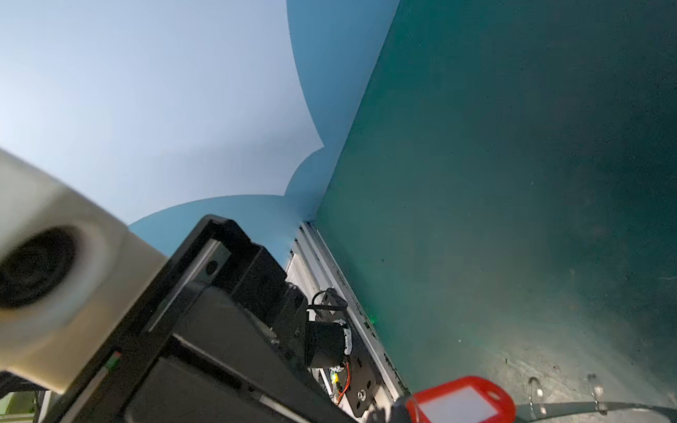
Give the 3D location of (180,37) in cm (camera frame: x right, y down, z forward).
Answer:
(-24.2, -25.5, 59.8)

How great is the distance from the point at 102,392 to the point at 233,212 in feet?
2.115

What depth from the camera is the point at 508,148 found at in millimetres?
355

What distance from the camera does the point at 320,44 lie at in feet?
2.137

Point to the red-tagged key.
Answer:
[460, 414]

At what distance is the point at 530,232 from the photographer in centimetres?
31.2

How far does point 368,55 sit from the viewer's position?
26.59 inches

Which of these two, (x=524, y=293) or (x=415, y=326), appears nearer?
(x=524, y=293)

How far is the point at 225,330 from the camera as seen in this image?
0.117 metres

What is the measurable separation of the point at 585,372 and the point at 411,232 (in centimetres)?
25.4

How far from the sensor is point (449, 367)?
362 millimetres

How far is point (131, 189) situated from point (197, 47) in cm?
26.0

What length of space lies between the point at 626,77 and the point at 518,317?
0.697ft

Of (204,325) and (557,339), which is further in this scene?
(557,339)

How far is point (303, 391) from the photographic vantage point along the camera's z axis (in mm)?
107

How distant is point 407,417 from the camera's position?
8.3cm

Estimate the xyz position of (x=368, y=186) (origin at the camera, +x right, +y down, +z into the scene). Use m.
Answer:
(0.055, -0.040, 0.586)

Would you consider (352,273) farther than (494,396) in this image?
Yes
